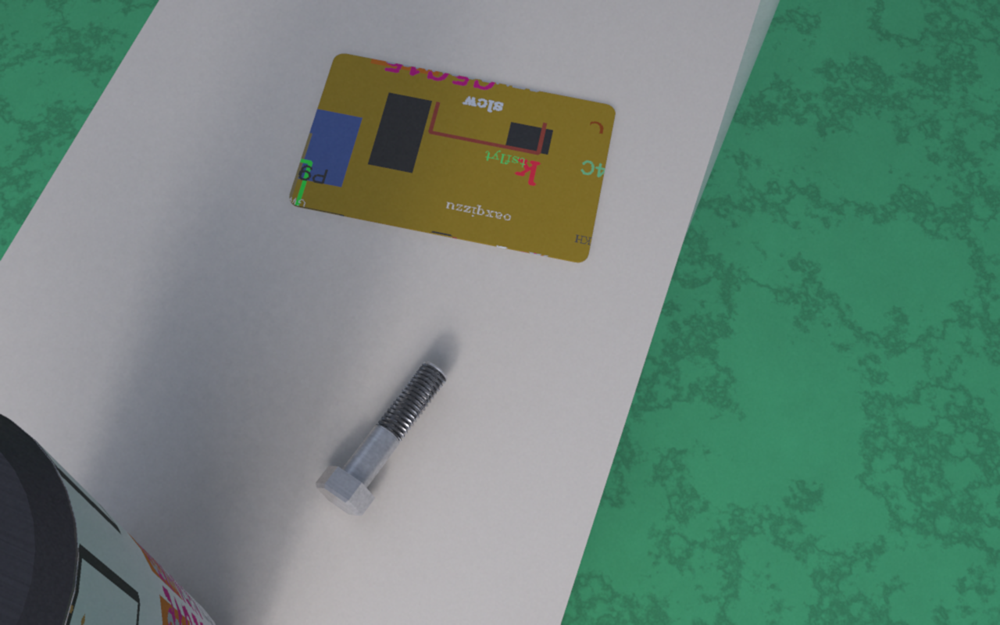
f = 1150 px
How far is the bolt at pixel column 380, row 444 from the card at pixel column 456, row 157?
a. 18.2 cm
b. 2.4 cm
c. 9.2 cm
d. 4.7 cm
c
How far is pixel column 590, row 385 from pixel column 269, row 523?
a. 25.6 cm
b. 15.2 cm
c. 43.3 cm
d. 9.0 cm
d
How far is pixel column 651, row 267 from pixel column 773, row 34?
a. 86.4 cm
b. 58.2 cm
a
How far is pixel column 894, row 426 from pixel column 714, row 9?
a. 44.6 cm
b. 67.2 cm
b
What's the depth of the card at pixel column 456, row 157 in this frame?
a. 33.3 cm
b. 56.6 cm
a
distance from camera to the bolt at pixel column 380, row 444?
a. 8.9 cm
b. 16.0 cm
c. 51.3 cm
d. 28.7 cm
d
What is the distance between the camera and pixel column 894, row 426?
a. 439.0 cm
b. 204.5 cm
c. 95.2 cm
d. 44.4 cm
c
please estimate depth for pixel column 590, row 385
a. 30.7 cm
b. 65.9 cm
a
